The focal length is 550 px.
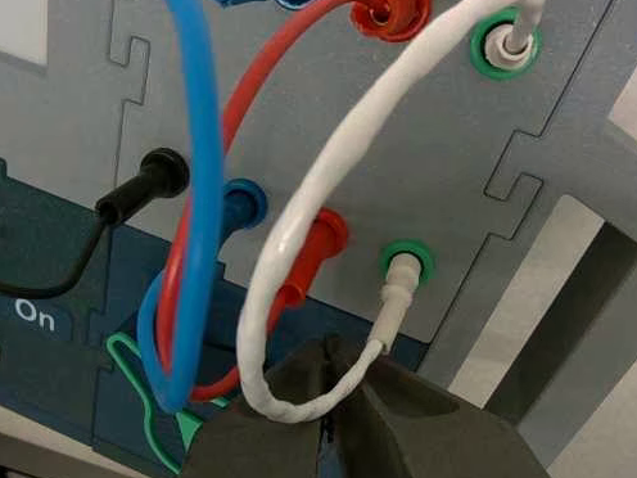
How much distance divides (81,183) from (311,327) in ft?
0.261

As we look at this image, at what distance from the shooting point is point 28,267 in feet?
0.582

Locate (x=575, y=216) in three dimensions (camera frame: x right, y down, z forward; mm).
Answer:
(99, -9, 216)

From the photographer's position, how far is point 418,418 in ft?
0.288

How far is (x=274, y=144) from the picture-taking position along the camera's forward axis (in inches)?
5.39

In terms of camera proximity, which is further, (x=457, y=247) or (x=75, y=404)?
(x=75, y=404)

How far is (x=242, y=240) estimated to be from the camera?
152 millimetres

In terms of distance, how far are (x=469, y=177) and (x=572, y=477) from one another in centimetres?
21.5

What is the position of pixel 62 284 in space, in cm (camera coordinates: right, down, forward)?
(-8.3, 1.5, 17.2)

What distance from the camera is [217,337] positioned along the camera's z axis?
0.168m

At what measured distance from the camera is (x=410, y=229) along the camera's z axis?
139 mm

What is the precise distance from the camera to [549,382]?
0.149 meters

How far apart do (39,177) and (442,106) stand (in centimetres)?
11.8

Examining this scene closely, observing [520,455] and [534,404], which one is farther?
[534,404]

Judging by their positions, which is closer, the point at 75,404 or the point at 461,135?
the point at 461,135

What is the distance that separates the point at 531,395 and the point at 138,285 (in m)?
0.121

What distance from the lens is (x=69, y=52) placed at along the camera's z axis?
14.1 cm
